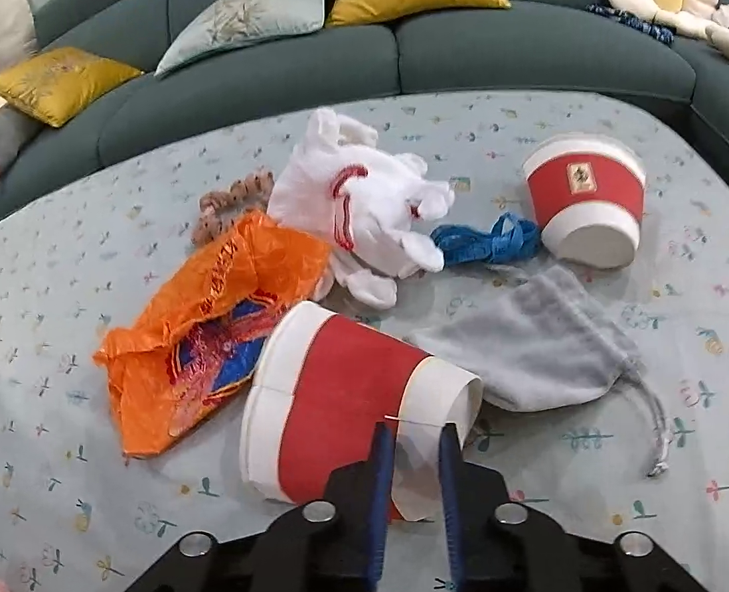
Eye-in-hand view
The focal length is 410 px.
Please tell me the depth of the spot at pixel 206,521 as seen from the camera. around 15.7 cm
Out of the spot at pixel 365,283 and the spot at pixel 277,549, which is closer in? the spot at pixel 277,549
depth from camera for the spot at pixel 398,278 around 23.0 cm
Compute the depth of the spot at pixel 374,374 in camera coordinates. around 14.5 cm
